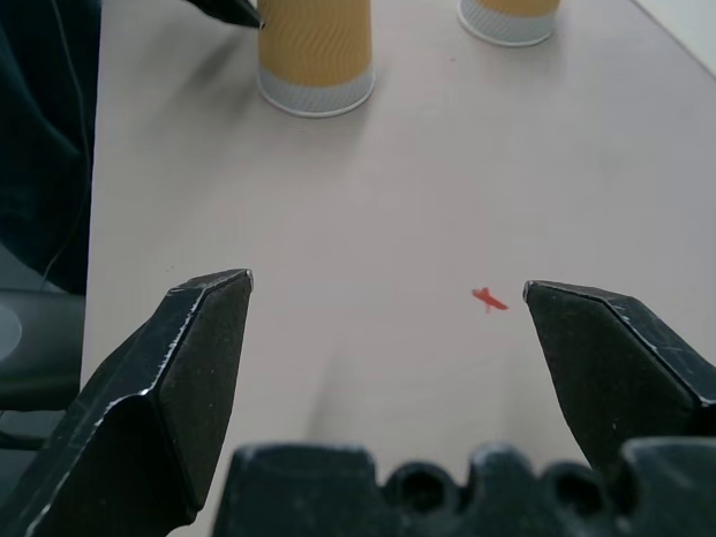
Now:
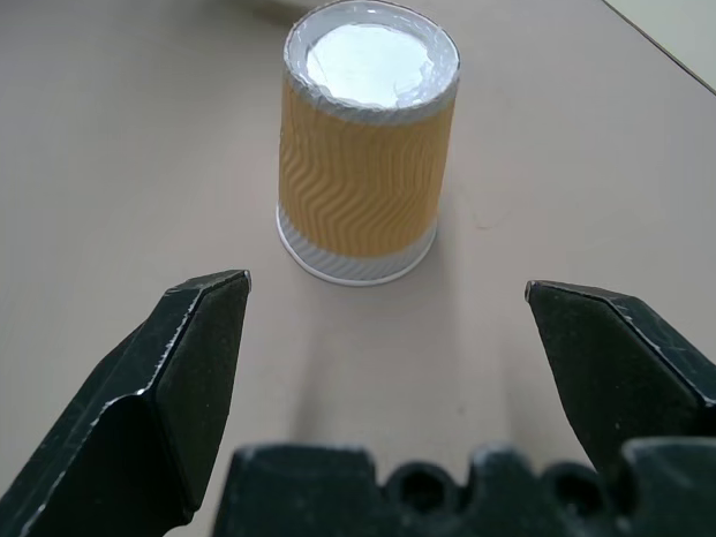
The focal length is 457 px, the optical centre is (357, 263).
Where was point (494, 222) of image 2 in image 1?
hidden
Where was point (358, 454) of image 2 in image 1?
on the gripper
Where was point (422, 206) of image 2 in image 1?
moved
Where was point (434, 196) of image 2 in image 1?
moved
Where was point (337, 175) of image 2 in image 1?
moved
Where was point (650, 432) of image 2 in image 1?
on the gripper
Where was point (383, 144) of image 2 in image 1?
moved
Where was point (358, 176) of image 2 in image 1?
moved
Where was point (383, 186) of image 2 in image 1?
moved
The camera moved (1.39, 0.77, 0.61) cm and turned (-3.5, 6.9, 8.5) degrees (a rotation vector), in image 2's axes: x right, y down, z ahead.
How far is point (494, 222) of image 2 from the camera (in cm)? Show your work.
In image 1: hidden, so can't triangulate
Depth by eye ≈ 19.7 cm
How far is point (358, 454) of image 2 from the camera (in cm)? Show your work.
In image 1: it moves with the camera, so can't triangulate
Depth by eye ≈ 5.6 cm
